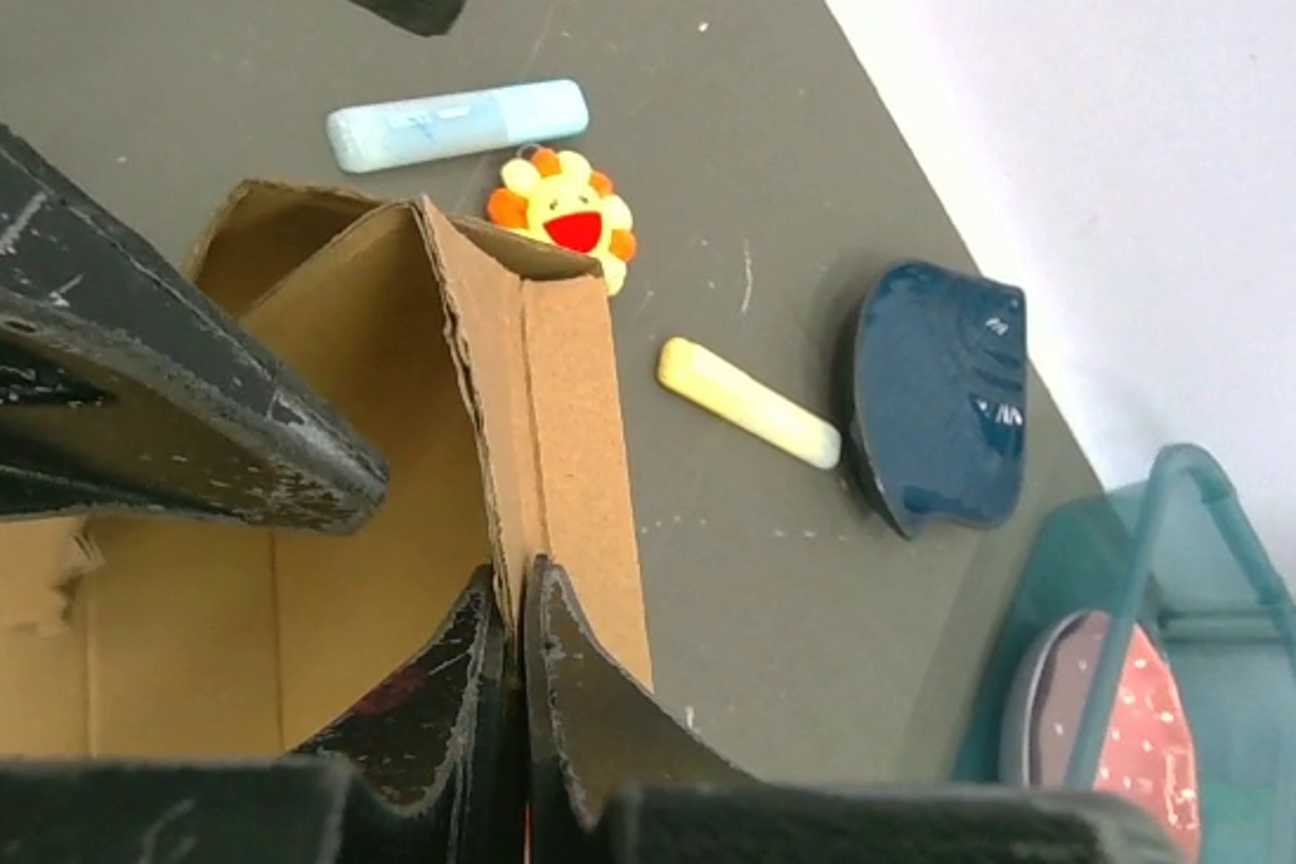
In terms of the image's left and right, which way does the blue marker seen at x=395, y=133 go to reach the paper box seen at x=34, y=638? -> left
In camera depth, does carrying the yellow marker seen at x=690, y=369 to the paper box seen at x=34, y=638 take it farther from the lens or closer to the lens? -> closer
For reaching the yellow marker seen at x=690, y=369, does the paper box seen at x=34, y=638 go up or down in the picture? -> up
To reach the blue marker seen at x=395, y=133, does the yellow marker seen at x=690, y=369 need to go left or right, judging by the image? -> left
In the photo, compared with the yellow marker seen at x=690, y=369, is the blue marker seen at x=395, y=133 down or up? -> up
is a 2 inches opening between the fingers wide enough for the blue marker seen at x=395, y=133? Return a boolean. -> true
